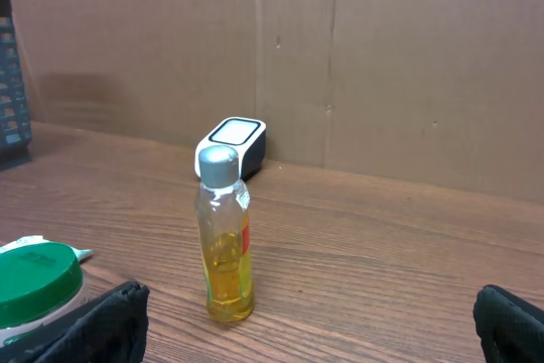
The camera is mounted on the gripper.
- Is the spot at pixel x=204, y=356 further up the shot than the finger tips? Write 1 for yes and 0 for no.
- 0.
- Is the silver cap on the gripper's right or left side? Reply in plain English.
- Easy: left.
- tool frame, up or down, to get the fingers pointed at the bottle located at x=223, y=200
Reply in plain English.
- It's down.
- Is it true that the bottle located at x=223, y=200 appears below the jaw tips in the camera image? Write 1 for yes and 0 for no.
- 0.
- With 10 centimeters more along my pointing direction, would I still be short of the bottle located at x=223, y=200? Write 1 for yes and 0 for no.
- 1
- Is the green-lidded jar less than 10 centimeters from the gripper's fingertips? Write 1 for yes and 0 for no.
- 0
